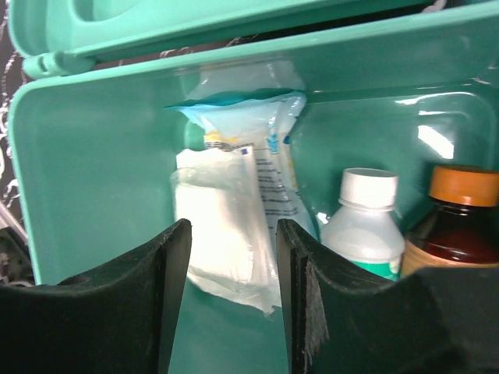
> How should I move, left or right, to get my gripper in line with the orange cap at pixel <465, 186>?
a. left
b. right
b. right
> How much more must the gripper move forward for its fingers to be level with the orange cap at pixel <465, 186>?
9 millimetres
> What's the left-right separation from the fingertips to the white bottle at pixel <362, 217>?
a. 68 millimetres right
b. 68 millimetres left
a. 68 millimetres right
> What is the Euclidean distance from the gripper fingertips to the kit at pixel <93, 156>?
a. 317 millimetres
b. 167 millimetres
c. 88 millimetres
c. 88 millimetres
